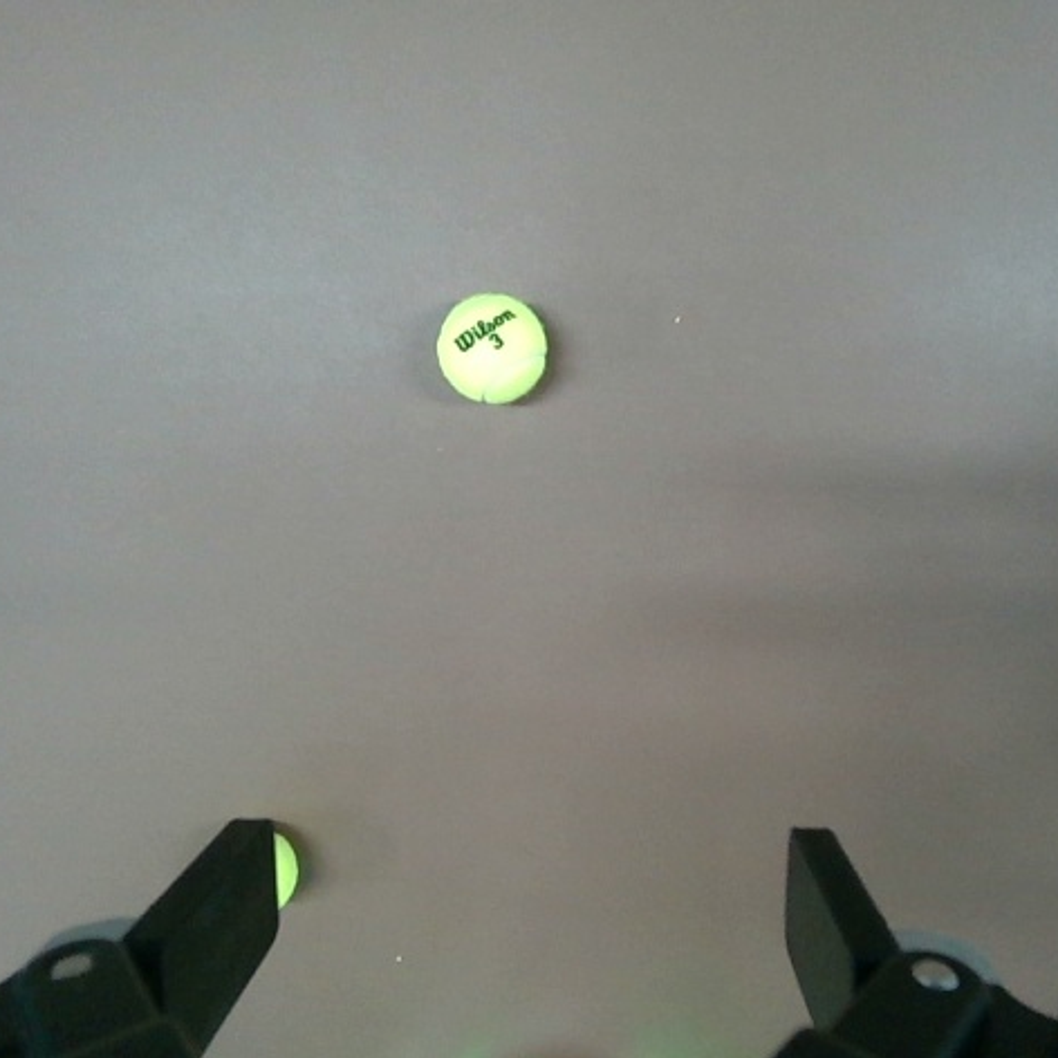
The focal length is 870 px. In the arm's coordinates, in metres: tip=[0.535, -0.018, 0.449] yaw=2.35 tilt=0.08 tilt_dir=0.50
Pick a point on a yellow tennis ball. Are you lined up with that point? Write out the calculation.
Yellow tennis ball: at (494, 335)
Where the gripper would land: (586, 533)
Error right in the picture ~ -0.053 m
Error up in the picture ~ 0.131 m
Picture right, in the arm's axes = (cos(yaw), sin(yaw)) = (cos(2.35), sin(2.35)) = (-0.703, 0.711)
Picture up, in the arm's axes = (-sin(yaw), cos(yaw)) = (-0.711, -0.703)
Move = error right * picture right + error up * picture up = -0.053 * (-0.703, 0.711) + 0.131 * (-0.711, -0.703) = (-0.056, -0.130) m
Target = tip + move = (0.535, -0.018) + (-0.056, -0.130) = (0.479, -0.148) m
Distance to move = sqrt((-0.056)**2 + (-0.130)**2) = 0.142 m
Lined up (within 0.02 m)? 0.142 >= 0.02, so no
